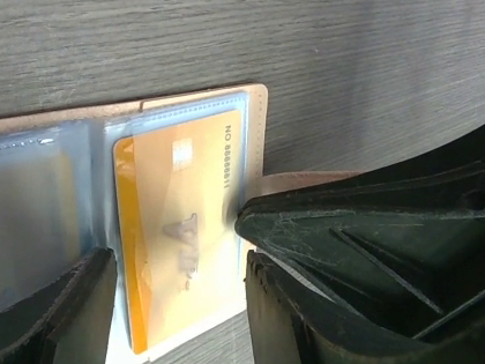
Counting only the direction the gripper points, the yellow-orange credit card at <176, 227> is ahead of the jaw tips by 0.018 metres.
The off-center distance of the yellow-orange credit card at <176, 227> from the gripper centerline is 0.001 metres left.
